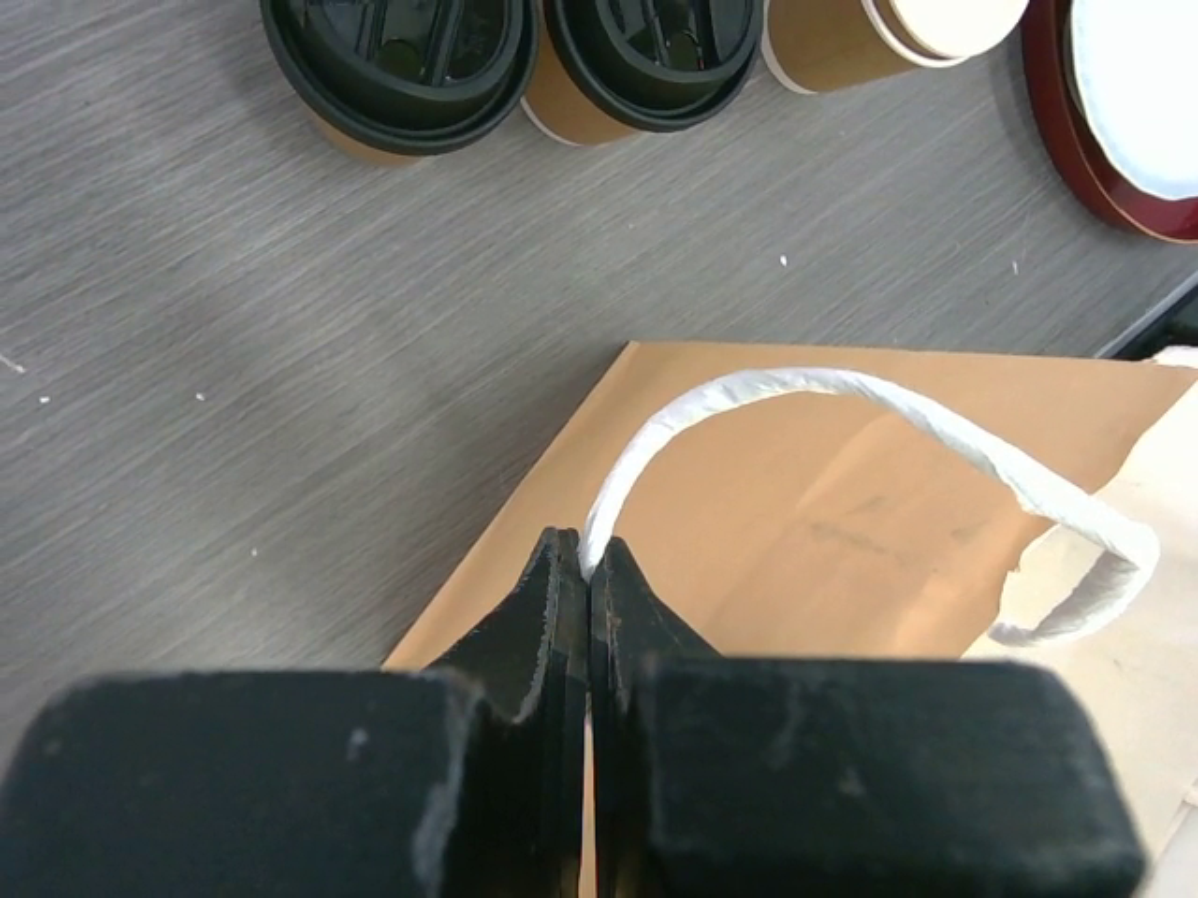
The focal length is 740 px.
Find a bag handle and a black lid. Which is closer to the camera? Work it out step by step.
Bag handle: pixel (1099, 522), depth ≈ 13.2 cm
Black lid: pixel (414, 75), depth ≈ 23.5 cm
Comparison: 13.2 < 23.5
Answer: bag handle
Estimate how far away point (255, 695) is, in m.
0.033
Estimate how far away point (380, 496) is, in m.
0.349
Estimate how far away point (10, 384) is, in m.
0.287
